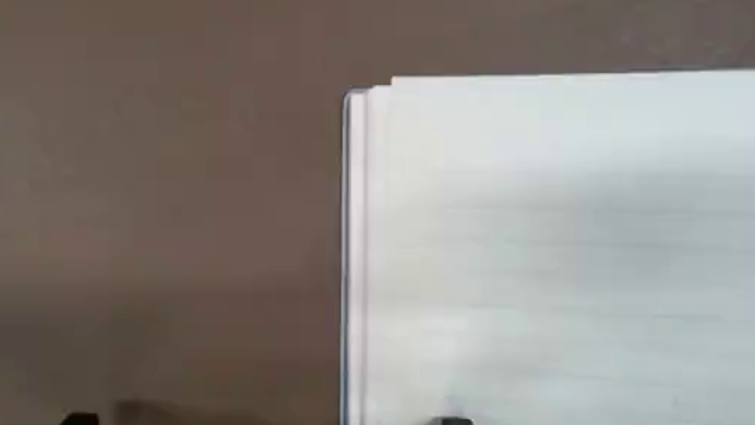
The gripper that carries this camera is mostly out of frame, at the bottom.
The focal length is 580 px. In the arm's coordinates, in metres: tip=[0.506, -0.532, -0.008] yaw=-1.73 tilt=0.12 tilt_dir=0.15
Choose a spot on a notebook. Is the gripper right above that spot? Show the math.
Notebook: pixel (560, 239)
Where the gripper would land: (272, 423)
Gap right in the image ~ 0.071 m
Gap up in the image ~ 0.050 m
Image right, in the arm's axes = (cos(yaw), sin(yaw)) = (cos(-1.73), sin(-1.73)) = (-0.159, -0.987)
Image up, in the arm's axes = (-sin(yaw), cos(yaw)) = (0.987, -0.159)
Move = gap right * image right + gap up * image up = 0.071 * (-0.159, -0.987) + 0.050 * (0.987, -0.159) = (0.038, -0.078) m
Goal = tip + move = (0.506, -0.532) + (0.038, -0.078) = (0.544, -0.610) m
Distance to move = sqrt(0.038**2 + (-0.078)**2) = 0.087 m
Lined up (within 0.02 m)? 0.087 >= 0.02, so no
